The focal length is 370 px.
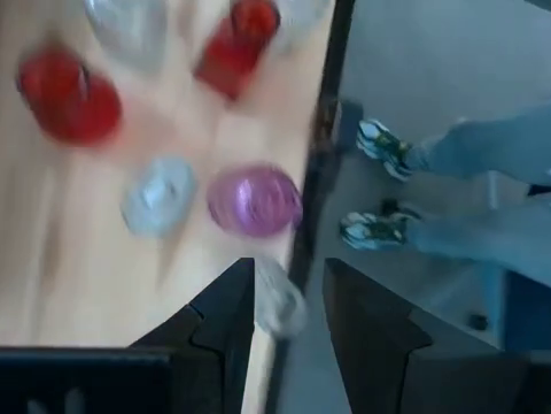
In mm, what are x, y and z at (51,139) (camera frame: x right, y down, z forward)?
(-198, -59, 317)

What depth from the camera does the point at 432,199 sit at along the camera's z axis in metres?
1.445

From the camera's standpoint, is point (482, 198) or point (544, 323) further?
point (482, 198)

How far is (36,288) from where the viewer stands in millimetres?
319

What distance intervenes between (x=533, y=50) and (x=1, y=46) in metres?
1.943

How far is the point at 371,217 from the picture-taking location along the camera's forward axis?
52.04 inches

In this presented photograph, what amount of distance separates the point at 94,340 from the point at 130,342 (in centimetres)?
3.2

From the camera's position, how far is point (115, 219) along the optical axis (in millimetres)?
337

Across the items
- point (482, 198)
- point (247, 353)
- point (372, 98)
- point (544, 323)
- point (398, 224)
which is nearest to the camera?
point (247, 353)

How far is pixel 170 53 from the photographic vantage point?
0.346m

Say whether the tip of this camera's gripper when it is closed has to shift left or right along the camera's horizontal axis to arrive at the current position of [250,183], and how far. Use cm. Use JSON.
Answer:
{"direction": "left", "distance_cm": 2.4}

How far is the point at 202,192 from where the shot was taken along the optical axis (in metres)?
0.361

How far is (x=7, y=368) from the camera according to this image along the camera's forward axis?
1.29 inches

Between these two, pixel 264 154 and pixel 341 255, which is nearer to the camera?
pixel 264 154

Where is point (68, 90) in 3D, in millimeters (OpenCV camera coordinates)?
(-134, -75, 233)

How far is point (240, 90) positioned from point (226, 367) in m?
0.299

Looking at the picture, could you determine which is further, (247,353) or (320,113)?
(320,113)

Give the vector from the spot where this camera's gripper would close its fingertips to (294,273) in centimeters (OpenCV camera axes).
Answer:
(1.4, 4.9, 28.0)

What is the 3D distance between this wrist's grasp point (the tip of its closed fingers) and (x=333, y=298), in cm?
1.9

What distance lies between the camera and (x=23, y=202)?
31.3cm

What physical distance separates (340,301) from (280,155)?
0.304 metres

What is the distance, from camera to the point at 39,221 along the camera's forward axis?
0.318 m

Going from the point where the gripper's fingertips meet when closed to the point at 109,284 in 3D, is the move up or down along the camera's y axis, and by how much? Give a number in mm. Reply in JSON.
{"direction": "down", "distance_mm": 52}

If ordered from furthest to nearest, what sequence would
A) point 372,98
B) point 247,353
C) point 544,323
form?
point 372,98 → point 544,323 → point 247,353

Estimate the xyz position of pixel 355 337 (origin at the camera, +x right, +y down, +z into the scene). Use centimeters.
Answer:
(1.7, 2.8, 8.1)

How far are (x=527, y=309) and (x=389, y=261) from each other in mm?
500

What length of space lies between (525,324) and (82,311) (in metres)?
1.027
